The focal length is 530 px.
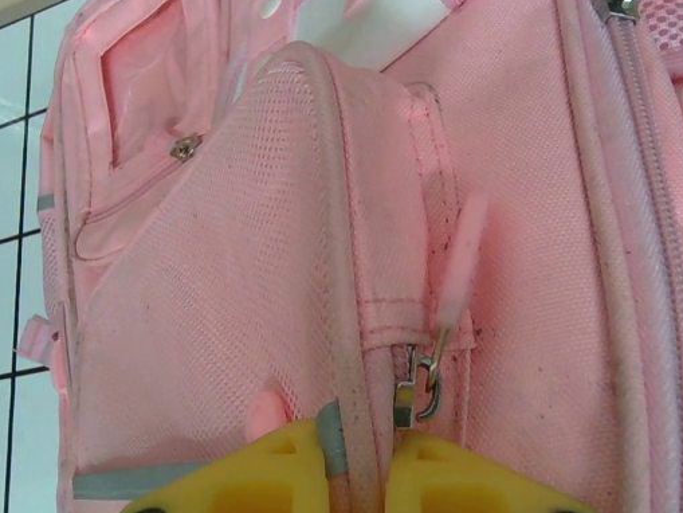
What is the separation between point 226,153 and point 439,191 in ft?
0.149

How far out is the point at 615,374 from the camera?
0.303ft

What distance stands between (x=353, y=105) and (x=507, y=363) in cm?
5.7

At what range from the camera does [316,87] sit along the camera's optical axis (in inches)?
3.80

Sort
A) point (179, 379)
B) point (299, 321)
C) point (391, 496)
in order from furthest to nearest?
point (179, 379)
point (299, 321)
point (391, 496)

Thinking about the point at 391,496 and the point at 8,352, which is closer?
the point at 391,496

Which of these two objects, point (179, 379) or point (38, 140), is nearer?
point (179, 379)

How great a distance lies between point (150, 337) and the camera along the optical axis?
0.126m

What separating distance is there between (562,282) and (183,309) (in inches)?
3.19

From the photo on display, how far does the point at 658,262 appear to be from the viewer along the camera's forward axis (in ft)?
0.316

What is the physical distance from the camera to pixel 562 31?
114mm

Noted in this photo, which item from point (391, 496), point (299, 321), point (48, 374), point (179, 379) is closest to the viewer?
point (391, 496)

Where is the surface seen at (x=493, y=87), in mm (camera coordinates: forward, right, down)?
(118, 34, -38)

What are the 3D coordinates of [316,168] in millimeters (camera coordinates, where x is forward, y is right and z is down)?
(95, -4, -16)

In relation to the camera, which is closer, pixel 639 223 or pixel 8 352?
pixel 639 223

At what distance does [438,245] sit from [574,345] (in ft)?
0.104

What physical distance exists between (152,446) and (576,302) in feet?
0.313

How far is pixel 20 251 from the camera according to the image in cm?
38.7

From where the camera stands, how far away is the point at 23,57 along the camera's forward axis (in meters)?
0.441

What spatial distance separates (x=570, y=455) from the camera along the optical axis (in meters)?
0.092

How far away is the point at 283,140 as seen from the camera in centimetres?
10.1

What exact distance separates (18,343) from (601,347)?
385 millimetres

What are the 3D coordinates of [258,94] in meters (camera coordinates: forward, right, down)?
(0.107, -0.017, -0.032)
